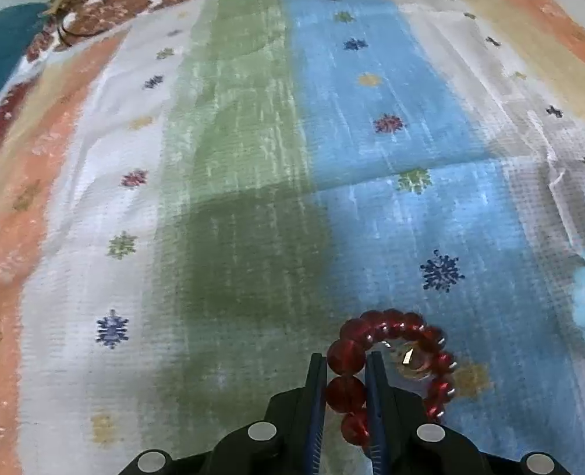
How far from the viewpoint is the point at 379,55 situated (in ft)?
0.917

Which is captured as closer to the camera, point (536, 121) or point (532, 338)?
point (532, 338)

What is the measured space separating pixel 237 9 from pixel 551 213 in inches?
15.78

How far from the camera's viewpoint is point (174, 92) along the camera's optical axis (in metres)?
0.291

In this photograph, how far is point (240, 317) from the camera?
0.179m

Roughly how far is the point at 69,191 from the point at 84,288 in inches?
3.98

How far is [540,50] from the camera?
0.901 feet

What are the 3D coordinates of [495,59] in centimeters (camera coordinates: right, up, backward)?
(17.8, 17.3, -26.3)

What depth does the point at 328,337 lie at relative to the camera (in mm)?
167

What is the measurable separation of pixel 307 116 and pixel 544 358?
0.216 m

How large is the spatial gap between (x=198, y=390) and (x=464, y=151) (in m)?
0.211

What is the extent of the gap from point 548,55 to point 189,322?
0.407 meters

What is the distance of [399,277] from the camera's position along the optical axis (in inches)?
6.93

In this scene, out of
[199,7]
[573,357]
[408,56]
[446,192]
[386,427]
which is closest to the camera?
[386,427]

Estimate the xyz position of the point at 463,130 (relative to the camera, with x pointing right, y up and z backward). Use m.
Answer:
(0.114, 0.077, -0.219)

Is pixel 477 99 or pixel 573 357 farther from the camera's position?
pixel 477 99

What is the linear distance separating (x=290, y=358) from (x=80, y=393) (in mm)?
126

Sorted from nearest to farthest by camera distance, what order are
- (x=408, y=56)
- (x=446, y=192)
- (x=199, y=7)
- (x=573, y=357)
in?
(x=573, y=357)
(x=446, y=192)
(x=408, y=56)
(x=199, y=7)

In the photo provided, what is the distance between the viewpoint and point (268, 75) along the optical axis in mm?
283

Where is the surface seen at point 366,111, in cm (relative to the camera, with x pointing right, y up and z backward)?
(5.0, 9.1, -24.2)

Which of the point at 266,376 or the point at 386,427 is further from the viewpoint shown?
the point at 266,376

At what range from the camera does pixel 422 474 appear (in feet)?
0.194

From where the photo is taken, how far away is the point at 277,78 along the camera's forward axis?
10.95 inches
